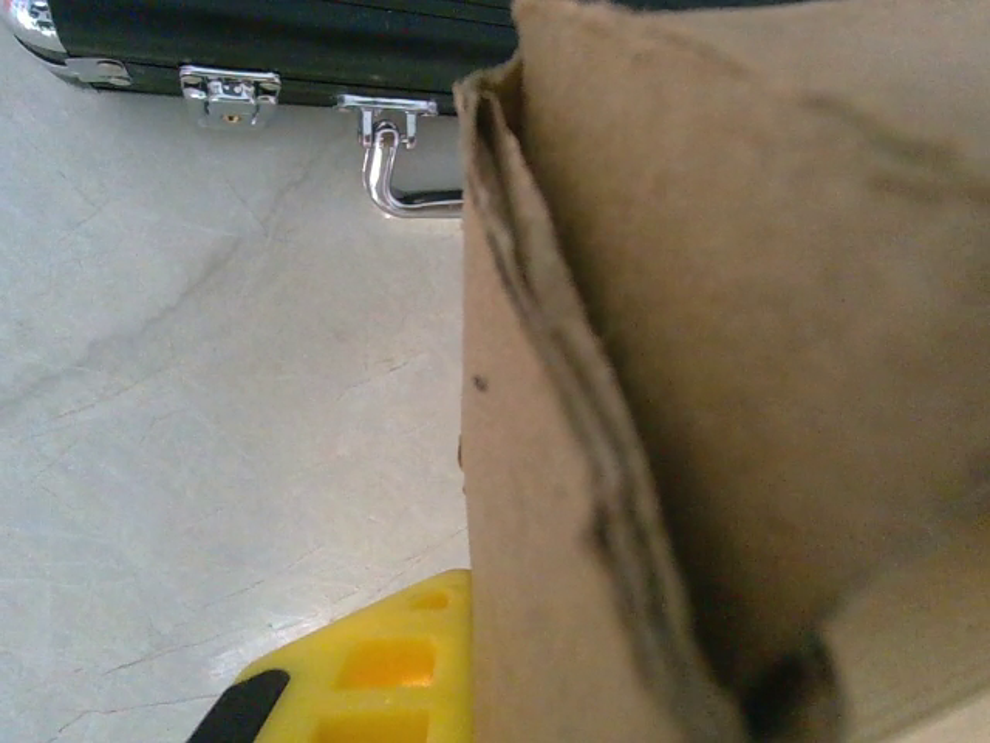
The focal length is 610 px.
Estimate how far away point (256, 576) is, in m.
0.240
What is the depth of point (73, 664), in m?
0.220
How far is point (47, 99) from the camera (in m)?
0.192
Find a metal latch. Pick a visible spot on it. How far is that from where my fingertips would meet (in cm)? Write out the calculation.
Where the fingertips would meet: pixel (491, 603), depth ≈ 9.3 cm
Metal latch: pixel (225, 99), depth ≈ 17.3 cm
Forward = object depth - fingertip depth = 17.3 - 9.3 = 8.0 cm
Right of the fingertips ≈ -7.6 cm
Down from the fingertips ≈ -11.4 cm
Total distance = sqrt(forward^2 + right^2 + down^2) = sqrt(8.0^2 + (-7.6)^2 + (-11.4)^2) = 15.9 cm
